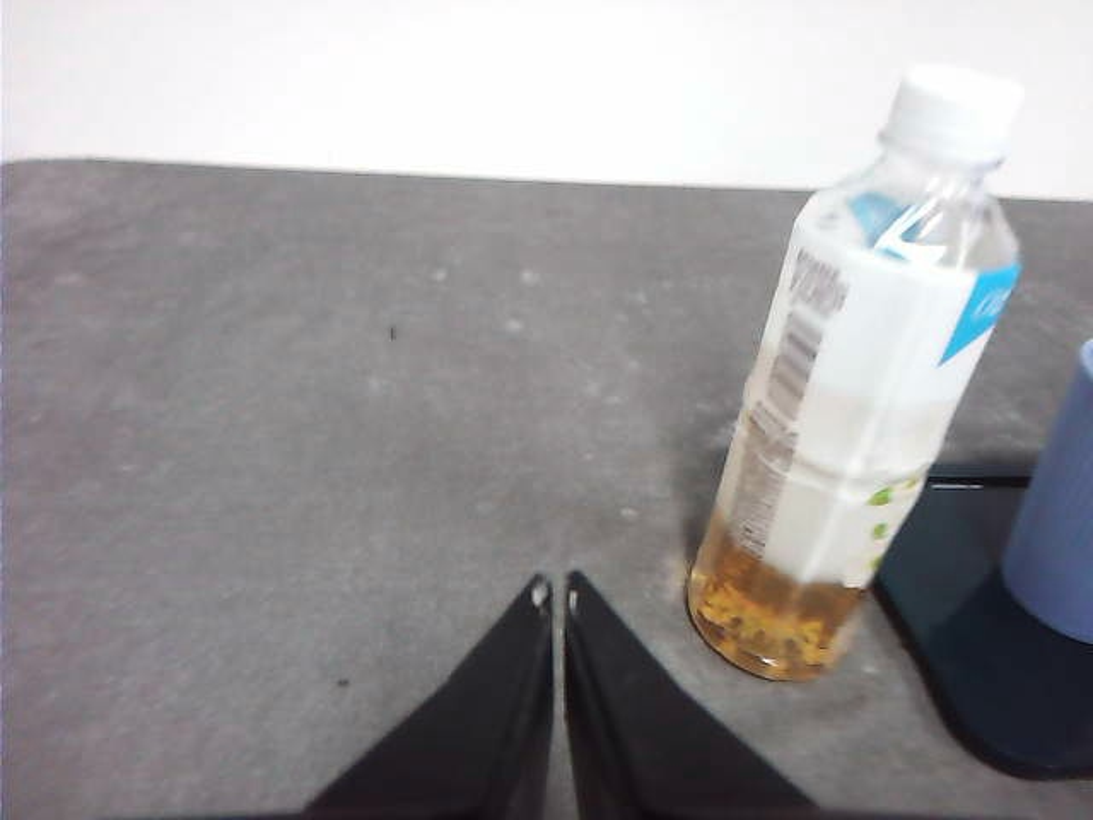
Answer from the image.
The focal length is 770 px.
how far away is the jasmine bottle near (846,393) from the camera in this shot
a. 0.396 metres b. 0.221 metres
b
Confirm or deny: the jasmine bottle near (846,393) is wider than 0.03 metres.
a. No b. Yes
b
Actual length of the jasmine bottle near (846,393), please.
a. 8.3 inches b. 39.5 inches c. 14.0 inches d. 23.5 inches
a
